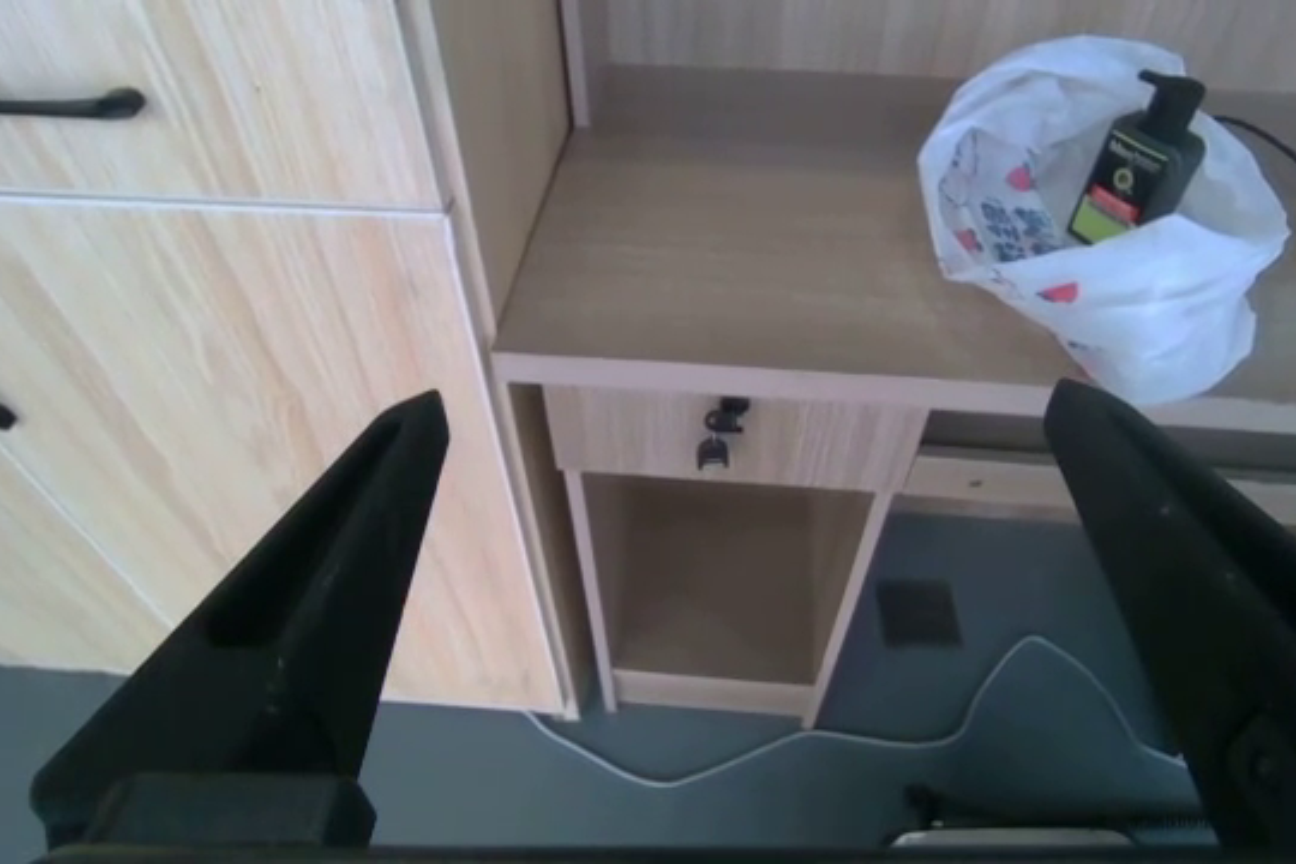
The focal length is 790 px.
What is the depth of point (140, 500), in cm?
68.6
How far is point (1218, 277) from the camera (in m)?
0.471
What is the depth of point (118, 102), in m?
0.405
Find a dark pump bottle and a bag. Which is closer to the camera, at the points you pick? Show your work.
Dark pump bottle: pixel (1153, 152), depth ≈ 54.2 cm
Bag: pixel (1136, 298), depth ≈ 47.1 cm
Comparison: 47.1 < 54.2
Closer to the camera: bag
